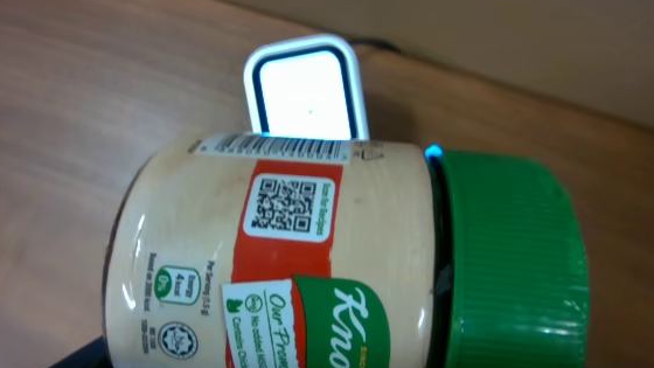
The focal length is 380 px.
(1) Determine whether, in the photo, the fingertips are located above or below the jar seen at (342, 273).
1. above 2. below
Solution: 2. below
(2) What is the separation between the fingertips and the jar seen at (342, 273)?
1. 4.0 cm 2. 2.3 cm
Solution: 1. 4.0 cm
